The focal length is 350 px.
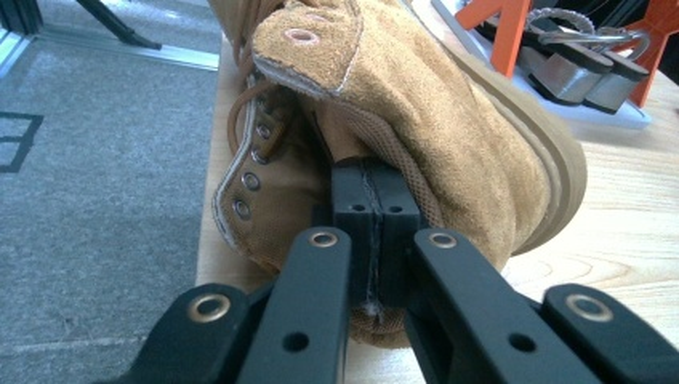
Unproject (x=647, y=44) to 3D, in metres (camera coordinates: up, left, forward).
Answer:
(0.169, -0.351, 0.393)

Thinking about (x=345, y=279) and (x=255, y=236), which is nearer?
(x=345, y=279)

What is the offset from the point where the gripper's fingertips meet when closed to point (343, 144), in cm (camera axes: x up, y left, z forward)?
(1.1, 0.3, 0.9)

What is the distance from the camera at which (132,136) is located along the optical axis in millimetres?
953

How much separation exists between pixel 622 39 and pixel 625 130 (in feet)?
0.489

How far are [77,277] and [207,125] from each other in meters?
0.540

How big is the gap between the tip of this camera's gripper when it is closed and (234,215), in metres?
0.050

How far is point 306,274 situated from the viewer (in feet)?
0.217

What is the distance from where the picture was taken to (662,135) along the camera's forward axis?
0.457m

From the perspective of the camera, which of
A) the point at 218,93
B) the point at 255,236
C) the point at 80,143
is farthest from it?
the point at 80,143

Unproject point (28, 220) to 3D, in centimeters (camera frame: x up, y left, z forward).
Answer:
(-6.0, 66.8, 74.0)

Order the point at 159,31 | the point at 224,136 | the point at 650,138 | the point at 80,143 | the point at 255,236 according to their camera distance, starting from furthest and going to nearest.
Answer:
1. the point at 159,31
2. the point at 80,143
3. the point at 650,138
4. the point at 224,136
5. the point at 255,236

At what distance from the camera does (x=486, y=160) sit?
10.8cm

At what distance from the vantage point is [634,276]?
0.836 feet

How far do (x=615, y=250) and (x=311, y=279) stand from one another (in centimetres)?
30.0

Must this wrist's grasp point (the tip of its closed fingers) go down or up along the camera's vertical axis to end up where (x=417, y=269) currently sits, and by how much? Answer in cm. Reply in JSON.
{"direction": "down", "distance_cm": 2.2}

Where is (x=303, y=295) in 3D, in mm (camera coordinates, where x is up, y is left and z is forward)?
(-18, 6, 61)

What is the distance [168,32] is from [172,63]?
0.199 meters

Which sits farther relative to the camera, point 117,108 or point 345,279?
point 117,108

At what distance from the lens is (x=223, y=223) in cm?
12.9

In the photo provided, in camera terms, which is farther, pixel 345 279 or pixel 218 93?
pixel 218 93

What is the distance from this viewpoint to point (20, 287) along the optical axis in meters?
0.663

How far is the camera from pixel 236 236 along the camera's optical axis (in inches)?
5.14

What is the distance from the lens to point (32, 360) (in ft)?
1.981

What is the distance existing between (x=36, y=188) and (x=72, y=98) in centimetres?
31.9

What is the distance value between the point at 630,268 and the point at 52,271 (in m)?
0.916

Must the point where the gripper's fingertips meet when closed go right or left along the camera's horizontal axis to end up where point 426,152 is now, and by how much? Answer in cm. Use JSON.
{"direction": "right", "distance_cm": 2.0}
